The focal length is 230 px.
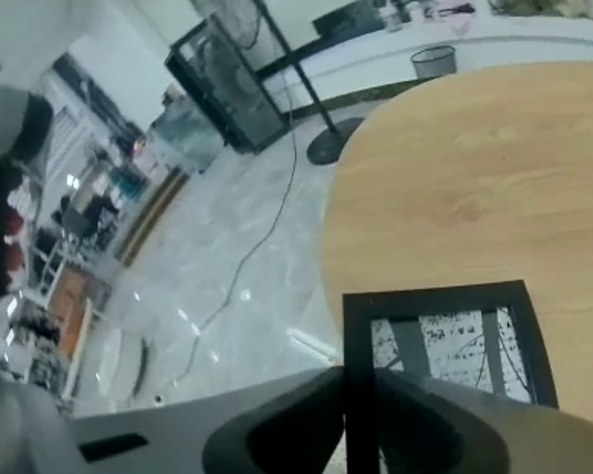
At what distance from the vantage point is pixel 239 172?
1.928 meters

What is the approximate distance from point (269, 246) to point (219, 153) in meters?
2.129

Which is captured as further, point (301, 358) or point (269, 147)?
point (269, 147)

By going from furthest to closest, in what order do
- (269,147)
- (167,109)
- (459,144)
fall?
(167,109) → (269,147) → (459,144)

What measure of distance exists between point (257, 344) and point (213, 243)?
2.714ft

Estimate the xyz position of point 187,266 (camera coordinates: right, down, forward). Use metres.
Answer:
(-0.734, 0.185, 1.544)

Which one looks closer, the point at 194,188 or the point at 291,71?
the point at 291,71

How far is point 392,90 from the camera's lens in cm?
121.4

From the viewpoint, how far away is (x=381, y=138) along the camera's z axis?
11.09 inches

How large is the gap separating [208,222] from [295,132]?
917 mm

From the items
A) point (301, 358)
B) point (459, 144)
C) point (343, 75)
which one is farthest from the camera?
point (343, 75)

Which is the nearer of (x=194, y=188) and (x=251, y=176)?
(x=251, y=176)

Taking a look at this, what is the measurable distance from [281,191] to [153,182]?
272.5cm

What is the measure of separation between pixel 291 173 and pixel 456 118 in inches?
46.65

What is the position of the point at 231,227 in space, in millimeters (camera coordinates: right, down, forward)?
(-392, -62, 1432)

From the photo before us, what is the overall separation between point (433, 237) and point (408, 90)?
1.011 feet

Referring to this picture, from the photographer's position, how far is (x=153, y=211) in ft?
9.454

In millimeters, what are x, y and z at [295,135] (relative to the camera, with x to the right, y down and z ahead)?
(-27, -754, 1694)

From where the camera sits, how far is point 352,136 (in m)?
0.330

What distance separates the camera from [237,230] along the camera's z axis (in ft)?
4.462

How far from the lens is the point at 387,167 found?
24.0cm

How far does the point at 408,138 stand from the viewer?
0.249m

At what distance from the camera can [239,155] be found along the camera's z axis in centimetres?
221.8
